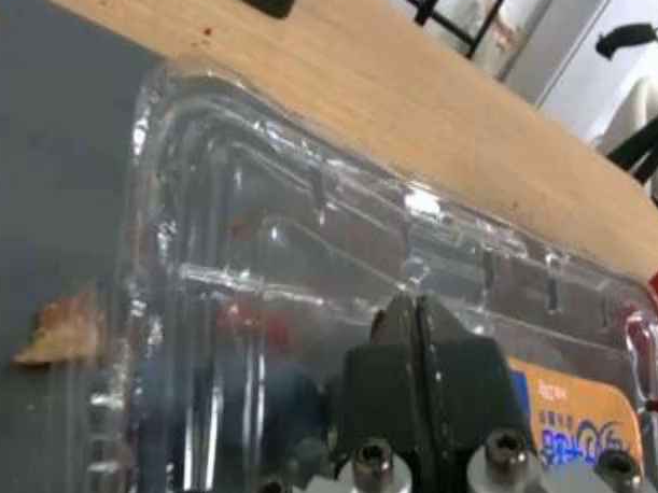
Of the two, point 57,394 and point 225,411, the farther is point 225,411.
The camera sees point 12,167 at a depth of 17 cm.
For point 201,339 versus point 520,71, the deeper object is point 520,71.
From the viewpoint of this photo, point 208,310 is 17 cm away.
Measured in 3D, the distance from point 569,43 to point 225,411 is 290 cm.
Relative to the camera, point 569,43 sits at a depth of 264 cm.
